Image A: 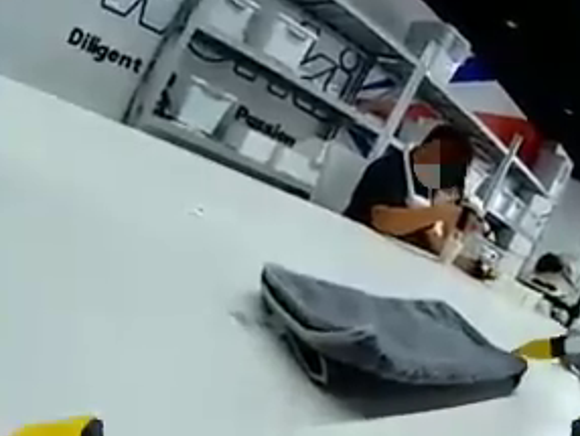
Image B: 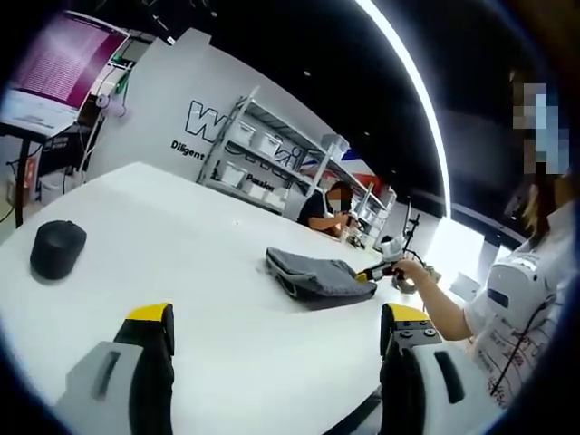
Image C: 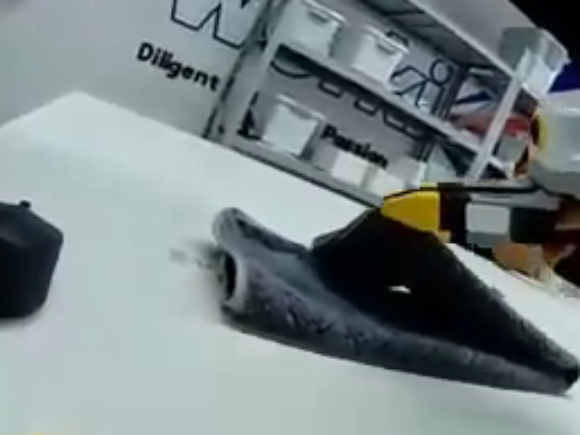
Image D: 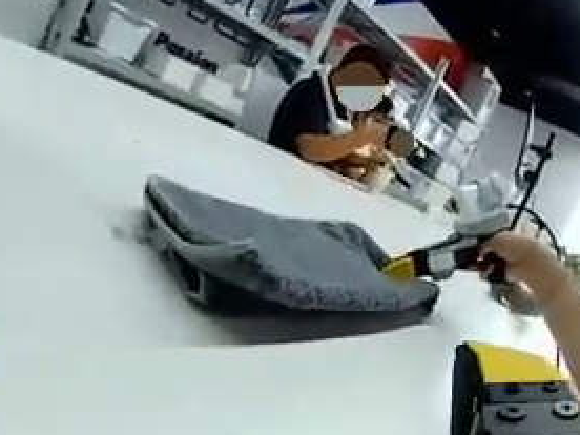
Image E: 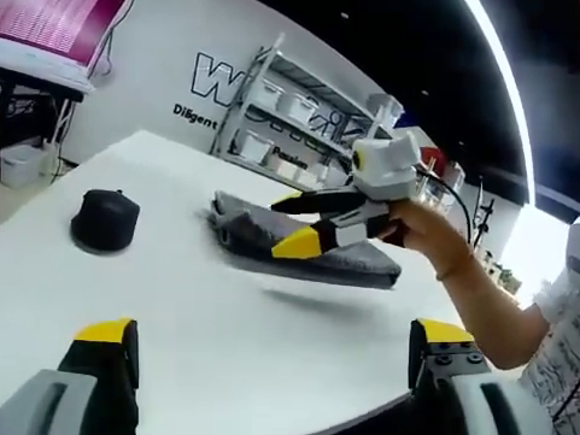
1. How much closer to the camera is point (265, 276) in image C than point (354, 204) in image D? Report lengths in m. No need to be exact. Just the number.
0.83
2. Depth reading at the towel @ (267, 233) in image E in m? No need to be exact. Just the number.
0.29
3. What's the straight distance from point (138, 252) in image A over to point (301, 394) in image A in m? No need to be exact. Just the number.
0.20
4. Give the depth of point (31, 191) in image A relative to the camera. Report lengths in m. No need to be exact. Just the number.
0.37
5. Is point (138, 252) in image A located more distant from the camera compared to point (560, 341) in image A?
no
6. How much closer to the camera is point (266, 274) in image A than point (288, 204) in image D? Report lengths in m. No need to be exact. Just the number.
0.35
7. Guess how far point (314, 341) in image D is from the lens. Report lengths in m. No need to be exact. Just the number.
0.34
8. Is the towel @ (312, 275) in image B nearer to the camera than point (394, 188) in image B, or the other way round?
towel @ (312, 275) in image B
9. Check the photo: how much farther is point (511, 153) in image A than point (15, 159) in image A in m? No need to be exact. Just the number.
3.53
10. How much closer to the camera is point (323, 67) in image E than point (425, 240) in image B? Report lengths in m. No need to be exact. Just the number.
1.73
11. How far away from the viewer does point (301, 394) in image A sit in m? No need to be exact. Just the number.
0.28
